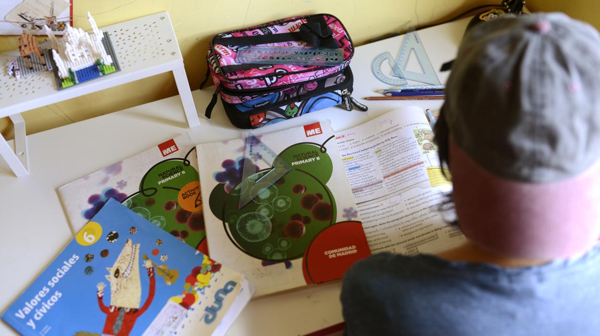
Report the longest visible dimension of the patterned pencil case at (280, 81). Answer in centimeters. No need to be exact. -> Approx. 24 cm
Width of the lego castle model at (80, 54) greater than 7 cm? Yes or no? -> Yes
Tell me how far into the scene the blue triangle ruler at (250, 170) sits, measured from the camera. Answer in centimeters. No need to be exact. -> Approx. 90 cm
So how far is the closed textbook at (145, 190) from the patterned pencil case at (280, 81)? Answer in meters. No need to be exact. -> Approx. 0.26 m
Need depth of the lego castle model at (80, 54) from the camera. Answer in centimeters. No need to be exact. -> Approx. 85 cm
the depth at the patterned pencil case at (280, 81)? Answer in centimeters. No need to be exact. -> Approx. 91 cm
